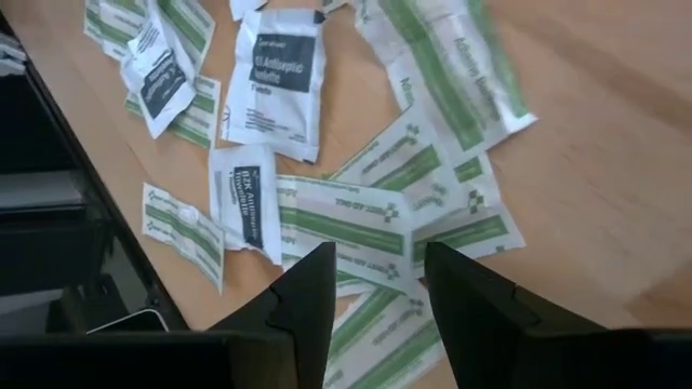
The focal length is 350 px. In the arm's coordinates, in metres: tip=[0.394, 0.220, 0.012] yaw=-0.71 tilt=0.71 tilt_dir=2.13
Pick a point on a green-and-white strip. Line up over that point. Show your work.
Green-and-white strip: pixel (357, 229)
Where the gripper would land: (402, 244)
Gap right in the picture ≈ -0.018 m
Gap up in the picture ≈ 0.002 m
Picture right, in the arm's axes = (cos(yaw), sin(yaw)) = (cos(-0.71), sin(-0.71)) = (0.758, -0.652)
Picture up, in the arm's axes = (-sin(yaw), cos(yaw)) = (0.652, 0.758)
Move = gap right × picture right + gap up × picture up = -0.018 × (0.758, -0.652) + 0.002 × (0.652, 0.758) = (-0.012, 0.013) m
Goal = tip + move = (0.394, 0.220) + (-0.012, 0.013) = (0.382, 0.233) m
Distance to move = √((-0.012)² + 0.013²) = 0.018 m
Already lined up (within 0.02 m)? 0.018 < 0.02, so yes
